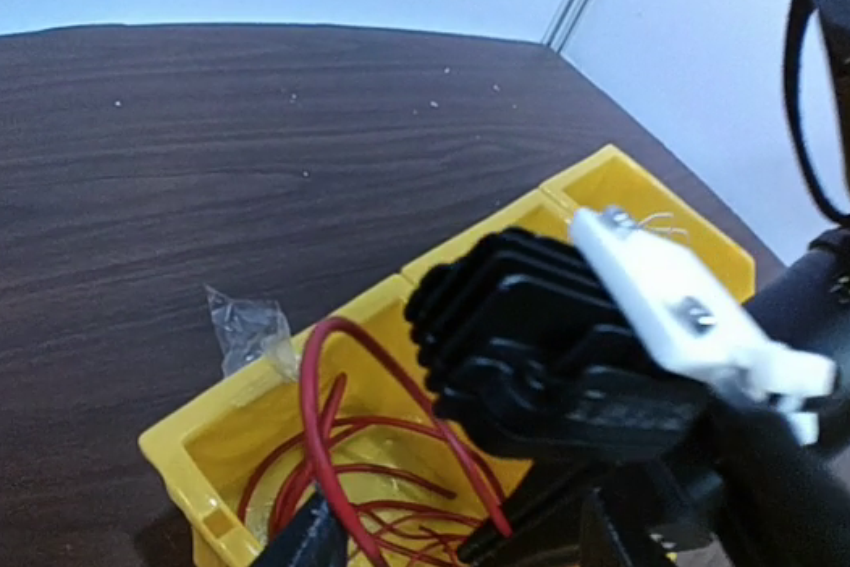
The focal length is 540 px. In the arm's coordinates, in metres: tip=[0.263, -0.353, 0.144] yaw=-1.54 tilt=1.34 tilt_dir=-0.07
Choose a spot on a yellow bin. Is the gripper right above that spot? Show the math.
Yellow bin: pixel (206, 448)
Where the gripper would land: (463, 515)
Offset right in the picture: about -0.057 m
Offset up in the picture: about 0.034 m
Picture right, in the arm's axes = (cos(yaw), sin(yaw)) = (cos(-1.54), sin(-1.54)) = (0.031, -1.000)
Picture up, in the arm's axes = (-sin(yaw), cos(yaw)) = (1.000, 0.031)
Move = offset right * picture right + offset up * picture up = -0.057 * (0.031, -1.000) + 0.034 * (1.000, 0.031) = (0.032, 0.058) m
New position = tip + move = (0.263, -0.353) + (0.032, 0.058) = (0.295, -0.295) m
Length of the move = sqrt(0.032^2 + 0.058^2) = 0.066 m
Lined up (within 0.02 m)? 0.066 >= 0.02, so no
